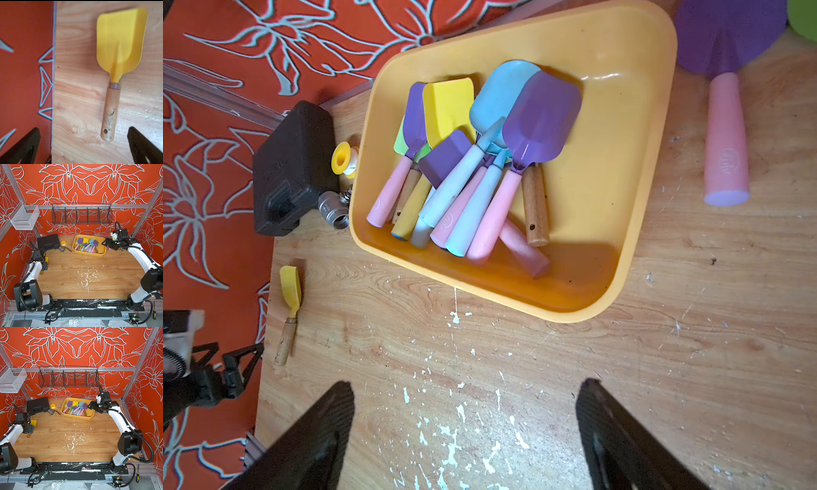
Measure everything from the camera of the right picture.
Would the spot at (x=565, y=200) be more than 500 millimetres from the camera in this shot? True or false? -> False
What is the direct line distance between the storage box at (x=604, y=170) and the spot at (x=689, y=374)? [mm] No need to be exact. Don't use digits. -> One hundred eighty-three millimetres
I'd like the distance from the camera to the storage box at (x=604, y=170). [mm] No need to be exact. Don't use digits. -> Two hundred eighty-seven millimetres
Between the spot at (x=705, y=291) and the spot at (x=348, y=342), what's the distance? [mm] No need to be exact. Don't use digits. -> Four hundred ninety-nine millimetres
